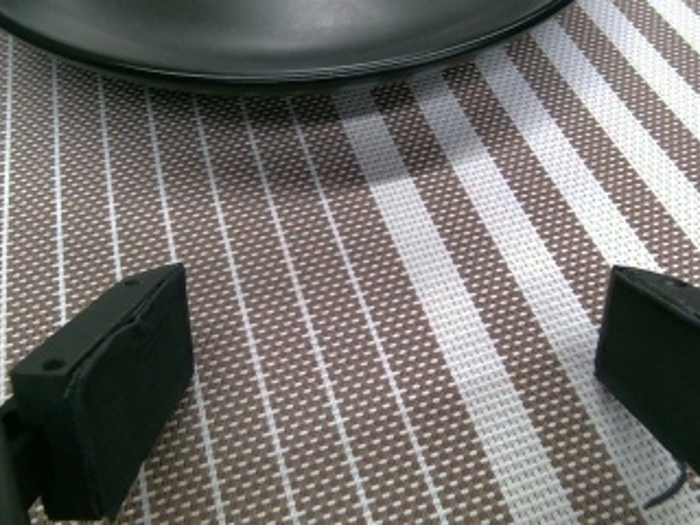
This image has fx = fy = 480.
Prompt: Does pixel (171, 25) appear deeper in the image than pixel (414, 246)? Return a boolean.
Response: true

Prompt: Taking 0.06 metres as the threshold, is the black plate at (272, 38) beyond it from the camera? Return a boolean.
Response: true

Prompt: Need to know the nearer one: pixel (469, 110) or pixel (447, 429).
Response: pixel (447, 429)

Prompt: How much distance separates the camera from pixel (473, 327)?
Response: about 0.103 metres

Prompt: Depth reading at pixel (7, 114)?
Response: about 0.134 metres

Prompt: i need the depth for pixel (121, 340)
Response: about 0.066 metres

